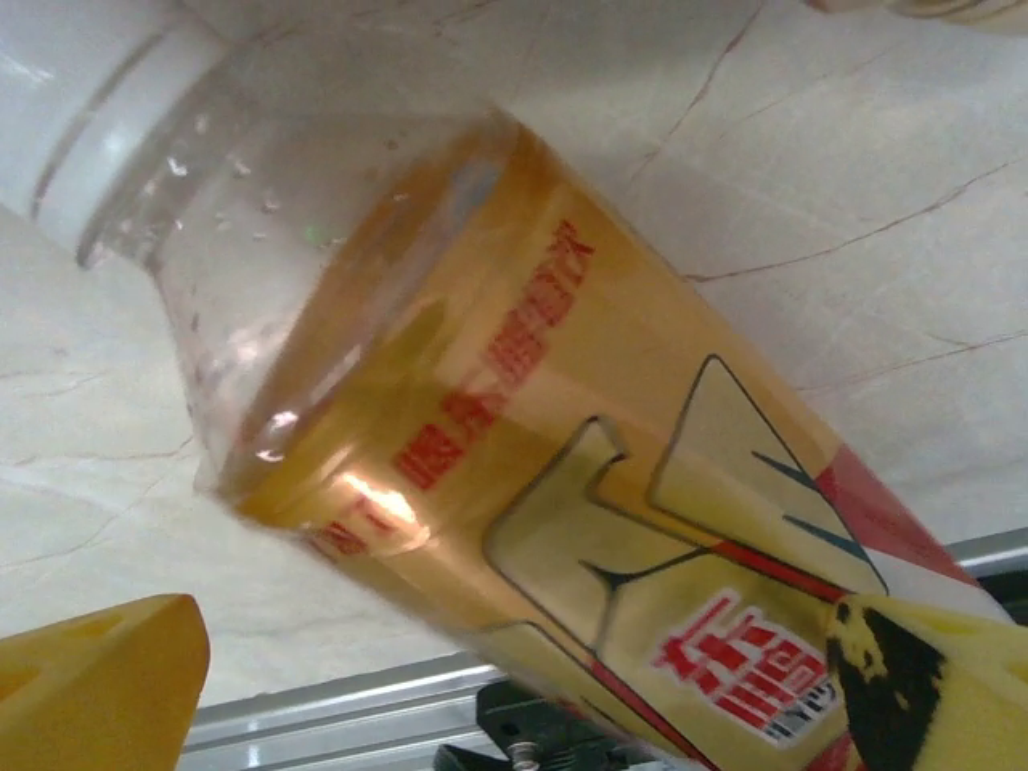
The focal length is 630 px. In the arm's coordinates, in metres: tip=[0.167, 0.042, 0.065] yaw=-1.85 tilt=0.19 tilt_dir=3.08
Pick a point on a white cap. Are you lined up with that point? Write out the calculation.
White cap: at (93, 71)
Going straight down, the gripper lands at: (502, 390)
Gap right in the image ≈ -0.060 m
Gap up in the image ≈ 0.066 m
Image right, in the arm's axes = (cos(yaw), sin(yaw)) = (cos(-1.85), sin(-1.85)) = (-0.276, -0.961)
Image up, in the arm's axes = (-sin(yaw), cos(yaw)) = (0.961, -0.276)
Move = gap right × image right + gap up × image up = -0.060 × (-0.276, -0.961) + 0.066 × (0.961, -0.276) = (0.080, 0.039) m
New position = tip + move = (0.167, 0.042) + (0.080, 0.039) = (0.247, 0.081) m
Distance to move = √(0.080² + 0.039²) = 0.089 m
Lined up (within 0.02 m)? 0.089 ≥ 0.02, so no
